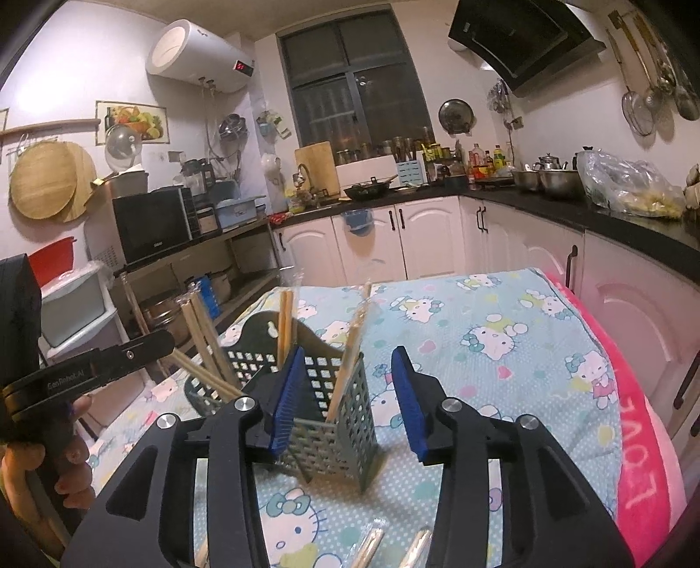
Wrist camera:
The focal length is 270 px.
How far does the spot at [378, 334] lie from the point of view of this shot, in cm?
about 47.3 centimeters
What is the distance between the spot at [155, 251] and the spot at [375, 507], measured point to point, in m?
about 1.098 meters
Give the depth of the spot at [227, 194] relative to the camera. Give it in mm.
about 1605 millimeters
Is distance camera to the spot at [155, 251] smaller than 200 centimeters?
yes
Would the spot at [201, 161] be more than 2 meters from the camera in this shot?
no
